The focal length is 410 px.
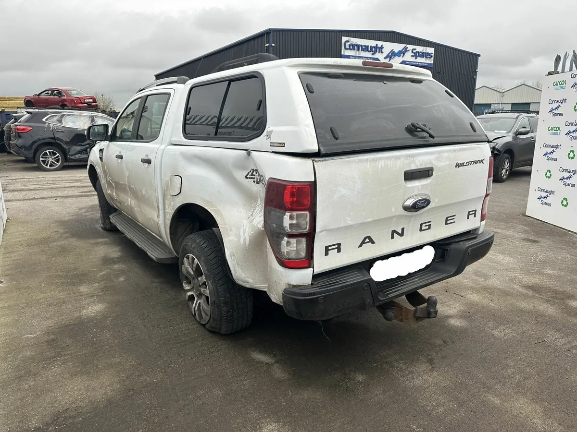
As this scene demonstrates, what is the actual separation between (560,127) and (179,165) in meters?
5.84

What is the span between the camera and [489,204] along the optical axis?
7.83 metres

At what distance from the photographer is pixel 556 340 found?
311 cm

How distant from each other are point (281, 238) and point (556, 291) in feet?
10.5

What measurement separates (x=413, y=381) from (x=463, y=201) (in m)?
1.28

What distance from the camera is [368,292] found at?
2.41 m

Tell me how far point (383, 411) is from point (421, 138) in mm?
1705

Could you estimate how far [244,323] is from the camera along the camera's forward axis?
300cm

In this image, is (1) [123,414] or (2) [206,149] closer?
(1) [123,414]

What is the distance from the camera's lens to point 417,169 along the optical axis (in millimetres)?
2564

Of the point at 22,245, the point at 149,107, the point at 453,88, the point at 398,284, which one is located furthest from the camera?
the point at 453,88

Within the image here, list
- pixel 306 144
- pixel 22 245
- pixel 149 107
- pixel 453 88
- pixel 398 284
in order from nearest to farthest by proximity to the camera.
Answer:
pixel 306 144 → pixel 398 284 → pixel 149 107 → pixel 22 245 → pixel 453 88

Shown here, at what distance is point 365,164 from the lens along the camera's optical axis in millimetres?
2363

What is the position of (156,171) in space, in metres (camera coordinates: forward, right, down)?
(3.45, -1.11, -0.37)

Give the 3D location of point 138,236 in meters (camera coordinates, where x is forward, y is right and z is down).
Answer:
(4.36, -1.59, 0.22)

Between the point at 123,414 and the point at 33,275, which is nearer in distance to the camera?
the point at 123,414

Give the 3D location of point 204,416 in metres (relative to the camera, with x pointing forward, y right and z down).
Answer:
(2.31, -0.47, 1.13)

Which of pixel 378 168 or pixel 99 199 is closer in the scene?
pixel 378 168

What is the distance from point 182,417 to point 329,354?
1084 millimetres

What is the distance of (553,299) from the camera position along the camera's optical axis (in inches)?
149

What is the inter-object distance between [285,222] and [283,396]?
1084 millimetres

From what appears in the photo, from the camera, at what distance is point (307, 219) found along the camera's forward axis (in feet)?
7.27

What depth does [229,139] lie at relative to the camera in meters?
2.75
